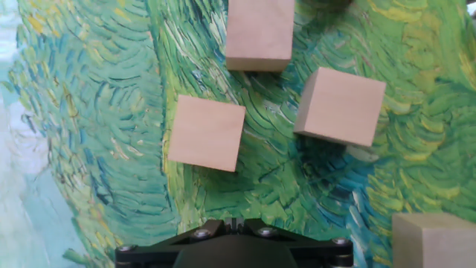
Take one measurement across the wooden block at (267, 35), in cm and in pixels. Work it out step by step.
Actual span ≈ 5.6 cm
Endpoints: (227, 35), (291, 35)
Span in pixels = 291 - 227 = 64 px
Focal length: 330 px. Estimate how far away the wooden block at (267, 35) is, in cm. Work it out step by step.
Depth = focal length · actual span / span in pixels = 330 · 5.6 / 64 = 28.9 cm
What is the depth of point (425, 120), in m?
0.355
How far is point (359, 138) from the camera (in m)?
0.294
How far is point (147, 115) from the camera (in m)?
0.349
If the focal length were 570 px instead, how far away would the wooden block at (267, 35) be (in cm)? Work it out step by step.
Depth = focal length · actual span / span in pixels = 570 · 5.6 / 64 = 49.9 cm
